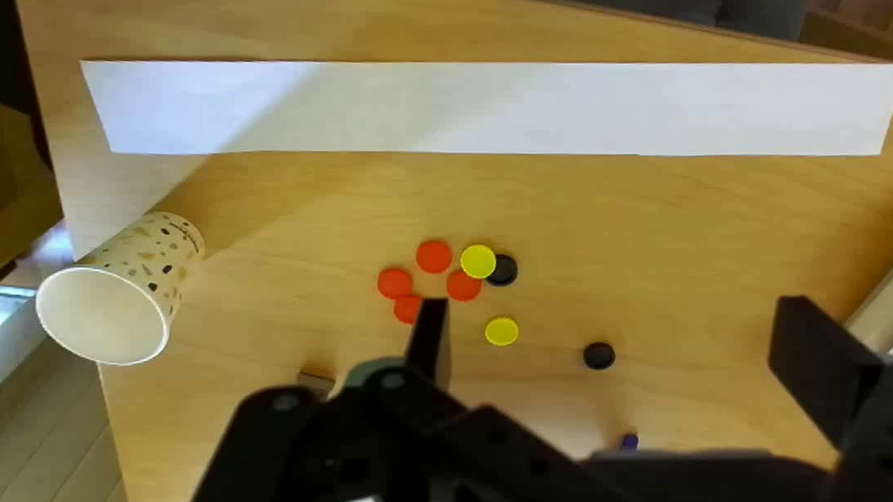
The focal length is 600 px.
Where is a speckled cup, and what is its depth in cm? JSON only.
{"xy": [108, 300], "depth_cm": 47.5}
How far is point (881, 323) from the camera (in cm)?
54.9
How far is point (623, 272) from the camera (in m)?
0.561
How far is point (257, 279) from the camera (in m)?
0.555
